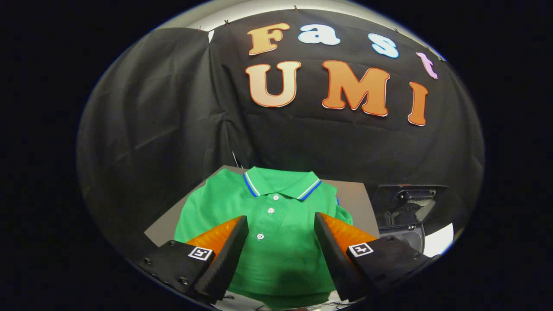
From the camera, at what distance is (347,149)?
79.5cm

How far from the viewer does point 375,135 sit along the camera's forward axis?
682 mm

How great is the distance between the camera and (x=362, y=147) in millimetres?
749

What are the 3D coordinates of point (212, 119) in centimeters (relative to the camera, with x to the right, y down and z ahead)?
(-46.4, -33.5, 85.3)

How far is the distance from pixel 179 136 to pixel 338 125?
938 millimetres

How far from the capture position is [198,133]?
0.798 m

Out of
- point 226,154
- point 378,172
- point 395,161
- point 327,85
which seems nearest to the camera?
point 327,85

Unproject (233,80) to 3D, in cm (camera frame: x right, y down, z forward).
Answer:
(-31.9, -63.4, 78.3)

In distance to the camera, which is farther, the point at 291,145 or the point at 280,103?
the point at 291,145

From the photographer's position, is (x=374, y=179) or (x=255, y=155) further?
(x=255, y=155)

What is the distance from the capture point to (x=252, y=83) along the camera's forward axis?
2.486 ft

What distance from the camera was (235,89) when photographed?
2.733ft

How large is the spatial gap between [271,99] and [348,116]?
1.545 ft

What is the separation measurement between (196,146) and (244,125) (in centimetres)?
38.4

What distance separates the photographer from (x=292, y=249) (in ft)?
0.461

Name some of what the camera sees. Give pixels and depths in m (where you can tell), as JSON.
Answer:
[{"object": "grey table", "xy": [352, 201], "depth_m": 0.263}, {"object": "green polo shirt", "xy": [276, 241]}]

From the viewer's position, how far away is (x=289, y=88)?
71.1 cm

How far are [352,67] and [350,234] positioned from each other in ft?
2.769
